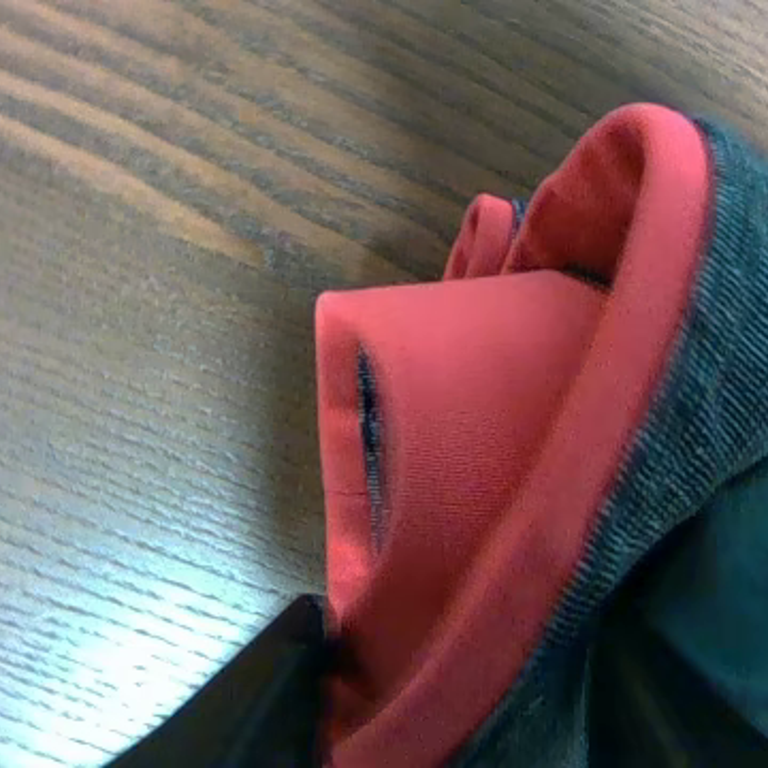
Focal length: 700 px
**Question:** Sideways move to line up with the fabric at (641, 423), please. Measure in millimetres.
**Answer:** 21 right

